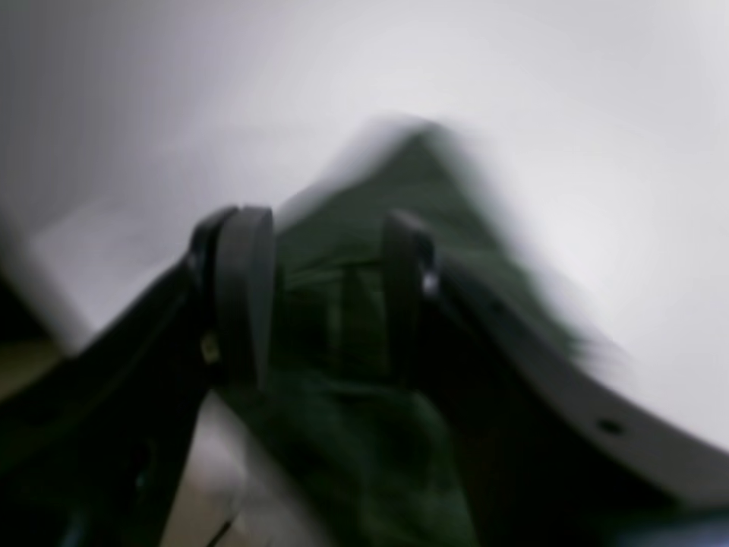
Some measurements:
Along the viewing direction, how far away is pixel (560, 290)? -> The camera is 251 mm from pixel (560, 290).
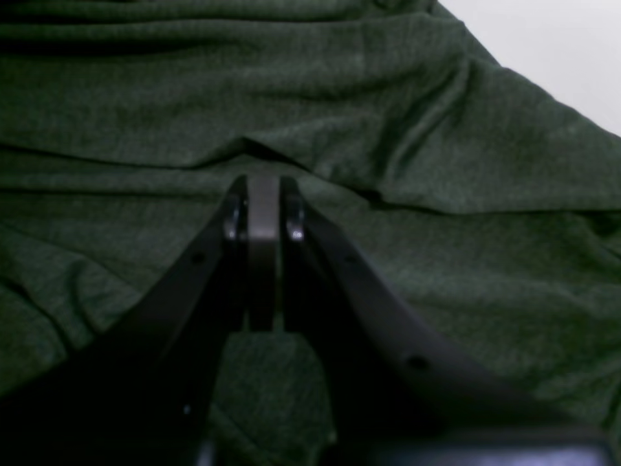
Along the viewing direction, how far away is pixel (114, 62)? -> The camera is 153 mm from pixel (114, 62).
